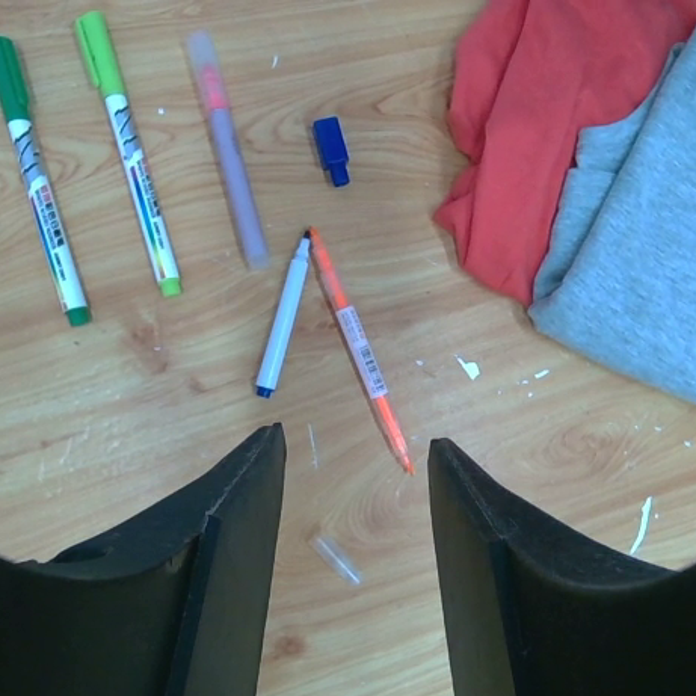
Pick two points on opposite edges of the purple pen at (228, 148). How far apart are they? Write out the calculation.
Physical span ≈ 12.1 cm
Opposite edges: (196, 32), (261, 268)
Apparent span = sqrt((261 - 196)^2 + (268 - 32)^2) = 245 px
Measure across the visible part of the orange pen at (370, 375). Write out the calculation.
Physical span ≈ 13.7 cm
Opposite edges: (310, 229), (410, 473)
Apparent span = sqrt((410 - 310)^2 + (473 - 229)^2) = 264 px
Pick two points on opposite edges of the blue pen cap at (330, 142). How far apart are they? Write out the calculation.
Physical span ≈ 3.4 cm
Opposite edges: (324, 118), (341, 185)
Apparent span = sqrt((341 - 324)^2 + (185 - 118)^2) = 69 px
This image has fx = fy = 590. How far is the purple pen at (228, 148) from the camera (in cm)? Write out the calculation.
Depth = focal length * physical span / apparent span = 590 * 12.1 / 245 = 29.1 cm
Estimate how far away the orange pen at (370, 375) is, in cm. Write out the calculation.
Depth = focal length * physical span / apparent span = 590 * 13.7 / 264 = 30.6 cm
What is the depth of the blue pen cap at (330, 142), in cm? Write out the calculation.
Depth = focal length * physical span / apparent span = 590 * 3.4 / 69 = 29.1 cm
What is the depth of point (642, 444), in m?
0.337
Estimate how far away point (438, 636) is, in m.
0.315
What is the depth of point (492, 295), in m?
0.323
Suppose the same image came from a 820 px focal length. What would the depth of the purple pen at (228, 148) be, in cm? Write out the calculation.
Depth = focal length * physical span / apparent span = 820 * 12.1 / 245 = 40.5 cm
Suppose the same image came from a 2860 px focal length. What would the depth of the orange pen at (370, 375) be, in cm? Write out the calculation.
Depth = focal length * physical span / apparent span = 2860 * 13.7 / 264 = 148.4 cm
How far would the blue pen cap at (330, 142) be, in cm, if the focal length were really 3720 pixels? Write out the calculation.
Depth = focal length * physical span / apparent span = 3720 * 3.4 / 69 = 183.3 cm
